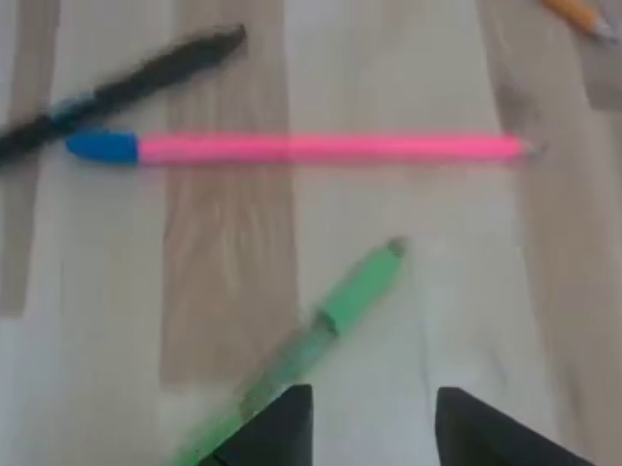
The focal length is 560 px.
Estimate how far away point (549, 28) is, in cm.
25.2
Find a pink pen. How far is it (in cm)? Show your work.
Pixel: (103, 146)
Edges: (67, 146), (531, 151)
Span in the image = √((531 - 67)² + (151 - 146)²) = 464 px
Physical span ≈ 17.7 cm
Distance = focal length · physical span / span in the image = 560 · 17.7 / 464 = 21.4 cm
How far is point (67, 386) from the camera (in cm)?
17.5
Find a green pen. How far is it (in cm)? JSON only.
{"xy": [369, 280], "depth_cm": 19.2}
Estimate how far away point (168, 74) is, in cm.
21.1
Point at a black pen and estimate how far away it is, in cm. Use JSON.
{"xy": [203, 52], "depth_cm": 21.6}
